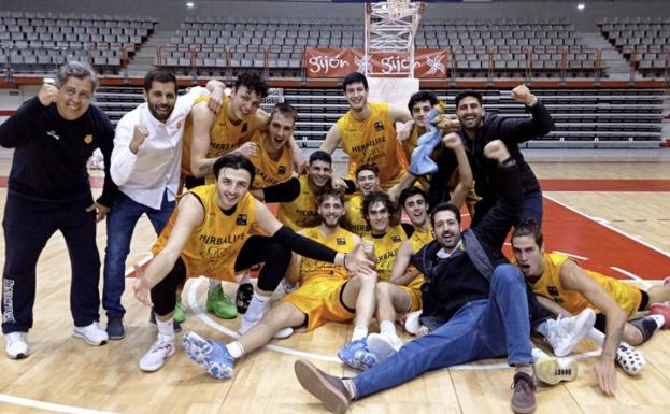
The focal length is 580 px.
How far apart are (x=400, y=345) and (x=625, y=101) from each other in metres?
17.8

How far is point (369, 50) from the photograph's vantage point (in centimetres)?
1445

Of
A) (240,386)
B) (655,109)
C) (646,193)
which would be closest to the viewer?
(240,386)

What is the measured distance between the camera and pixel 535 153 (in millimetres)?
16812

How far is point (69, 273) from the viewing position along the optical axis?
5.41 metres

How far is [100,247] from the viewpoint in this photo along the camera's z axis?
6.36 meters

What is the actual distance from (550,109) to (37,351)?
57.0 feet

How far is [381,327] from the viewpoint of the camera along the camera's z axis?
3.61 m

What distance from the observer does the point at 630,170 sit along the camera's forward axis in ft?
42.8

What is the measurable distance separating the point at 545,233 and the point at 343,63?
11523 millimetres

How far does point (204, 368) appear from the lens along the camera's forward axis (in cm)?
327

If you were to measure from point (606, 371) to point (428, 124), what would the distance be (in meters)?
2.21

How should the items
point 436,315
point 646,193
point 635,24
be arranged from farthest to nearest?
point 635,24
point 646,193
point 436,315

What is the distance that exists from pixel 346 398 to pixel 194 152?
217cm

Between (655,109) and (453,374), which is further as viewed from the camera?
(655,109)

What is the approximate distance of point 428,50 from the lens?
1719 centimetres

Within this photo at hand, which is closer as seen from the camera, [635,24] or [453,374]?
[453,374]

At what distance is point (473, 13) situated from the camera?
2292 centimetres

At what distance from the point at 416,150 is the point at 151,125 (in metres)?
1.95

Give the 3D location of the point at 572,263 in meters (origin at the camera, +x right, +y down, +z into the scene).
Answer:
(1.43, 0.34, 3.49)

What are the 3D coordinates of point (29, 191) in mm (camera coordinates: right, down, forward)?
(-1831, -90, 3471)

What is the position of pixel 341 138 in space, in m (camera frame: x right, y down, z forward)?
(0.06, -0.63, 5.33)

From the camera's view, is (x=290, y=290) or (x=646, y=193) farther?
(x=646, y=193)
